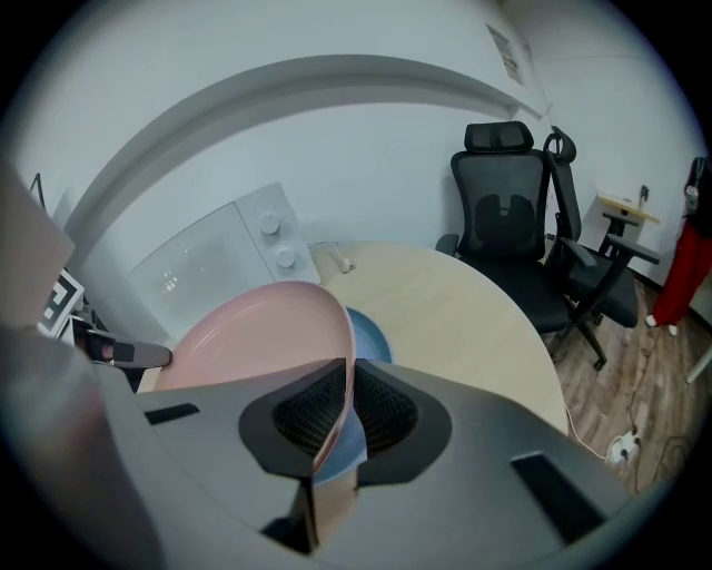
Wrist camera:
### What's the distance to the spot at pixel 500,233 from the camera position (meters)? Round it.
0.69 meters

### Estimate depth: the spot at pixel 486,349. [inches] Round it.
7 inches

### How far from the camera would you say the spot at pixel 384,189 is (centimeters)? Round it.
75 centimeters

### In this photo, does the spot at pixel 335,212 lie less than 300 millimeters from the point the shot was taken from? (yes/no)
No

